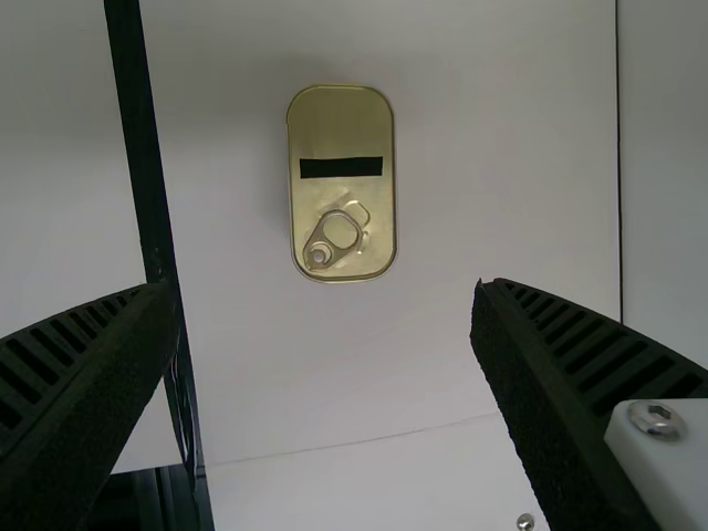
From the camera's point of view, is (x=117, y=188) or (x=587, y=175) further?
(x=587, y=175)

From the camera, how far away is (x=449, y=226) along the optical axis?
0.286 metres

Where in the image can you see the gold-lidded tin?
[342, 204]

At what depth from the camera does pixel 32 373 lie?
0.248ft

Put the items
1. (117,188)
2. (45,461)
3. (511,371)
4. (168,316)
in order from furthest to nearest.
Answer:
(117,188) > (168,316) > (511,371) > (45,461)

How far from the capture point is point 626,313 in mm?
317

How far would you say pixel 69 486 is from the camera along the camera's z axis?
0.225ft

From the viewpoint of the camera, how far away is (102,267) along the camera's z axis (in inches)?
9.97

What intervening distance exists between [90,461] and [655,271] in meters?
0.333

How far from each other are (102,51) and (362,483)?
0.312 meters

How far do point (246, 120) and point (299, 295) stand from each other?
11.1 centimetres

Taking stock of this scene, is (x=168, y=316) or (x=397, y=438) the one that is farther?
(x=397, y=438)

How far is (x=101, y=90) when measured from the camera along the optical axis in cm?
24.3

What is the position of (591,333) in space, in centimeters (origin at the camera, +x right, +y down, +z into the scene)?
(4.8, 1.4, 8.7)

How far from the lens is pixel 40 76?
23.8 cm

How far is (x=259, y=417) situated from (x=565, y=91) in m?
0.296

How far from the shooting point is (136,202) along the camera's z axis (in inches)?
9.95

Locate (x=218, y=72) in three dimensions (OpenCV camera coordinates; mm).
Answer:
(-80, -113, 253)
